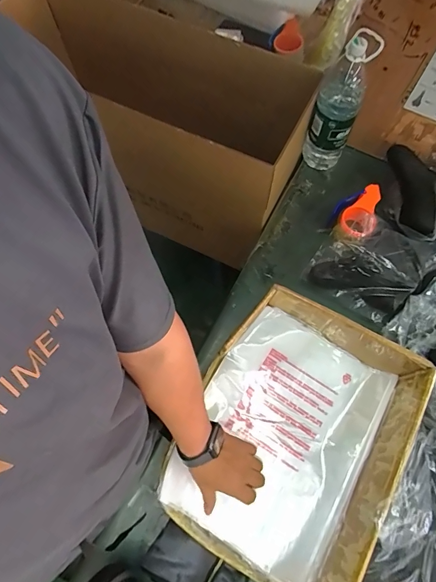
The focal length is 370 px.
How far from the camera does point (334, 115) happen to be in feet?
2.558

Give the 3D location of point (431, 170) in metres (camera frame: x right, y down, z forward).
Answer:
(0.497, -0.279, 0.831)

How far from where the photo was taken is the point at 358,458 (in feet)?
2.150

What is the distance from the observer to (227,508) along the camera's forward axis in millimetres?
657

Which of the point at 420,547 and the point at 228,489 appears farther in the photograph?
the point at 228,489

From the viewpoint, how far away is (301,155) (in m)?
0.981

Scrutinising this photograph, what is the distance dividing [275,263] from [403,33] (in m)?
0.498

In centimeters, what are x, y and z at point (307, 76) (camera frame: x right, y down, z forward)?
(19.6, -47.0, 78.5)

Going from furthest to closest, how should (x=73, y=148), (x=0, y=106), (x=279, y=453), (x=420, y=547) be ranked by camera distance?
1. (x=279, y=453)
2. (x=420, y=547)
3. (x=73, y=148)
4. (x=0, y=106)

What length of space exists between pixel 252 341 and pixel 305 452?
0.221 metres

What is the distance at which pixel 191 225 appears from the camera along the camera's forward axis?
1.063 m

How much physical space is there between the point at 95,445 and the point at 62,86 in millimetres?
265

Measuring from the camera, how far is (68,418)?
0.266 m

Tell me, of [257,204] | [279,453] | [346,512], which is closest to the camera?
[346,512]

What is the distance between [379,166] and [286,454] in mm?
721

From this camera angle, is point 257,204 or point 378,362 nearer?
point 378,362

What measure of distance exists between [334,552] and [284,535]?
8.7 centimetres

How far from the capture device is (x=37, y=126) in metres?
0.202

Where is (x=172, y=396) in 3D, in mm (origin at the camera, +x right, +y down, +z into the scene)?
(-56, 130, 467)

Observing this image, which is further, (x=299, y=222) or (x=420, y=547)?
(x=299, y=222)

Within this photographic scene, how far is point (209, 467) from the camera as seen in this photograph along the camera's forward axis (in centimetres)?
60.5

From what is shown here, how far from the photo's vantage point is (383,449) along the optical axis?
0.609m

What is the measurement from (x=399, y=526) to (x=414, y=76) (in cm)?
78.7
